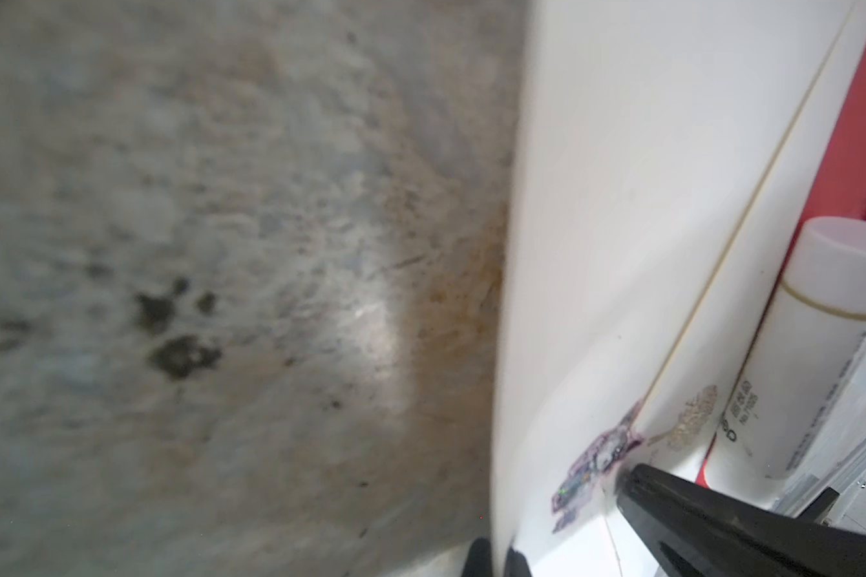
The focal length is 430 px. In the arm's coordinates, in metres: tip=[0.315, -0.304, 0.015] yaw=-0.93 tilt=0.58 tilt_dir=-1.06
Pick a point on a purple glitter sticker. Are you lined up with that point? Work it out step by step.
Purple glitter sticker: at (600, 462)
Going straight down, the gripper lands at: (465, 538)
Error right in the image ≈ 0.037 m
Error up in the image ≈ 0.004 m
Image right, in the arm's axes = (cos(yaw), sin(yaw)) = (cos(-0.93), sin(-0.93)) = (0.598, -0.802)
Image up, in the arm's axes = (-sin(yaw), cos(yaw)) = (0.802, 0.598)
Move = error right × image right + error up × image up = 0.037 × (0.598, -0.802) + 0.004 × (0.802, 0.598) = (0.025, -0.027) m
Target = tip + move = (0.315, -0.304) + (0.025, -0.027) = (0.340, -0.331) m
Length of the move = √(0.025² + (-0.027)²) = 0.037 m
Lined up (within 0.02 m)? 0.037 ≥ 0.02, so no
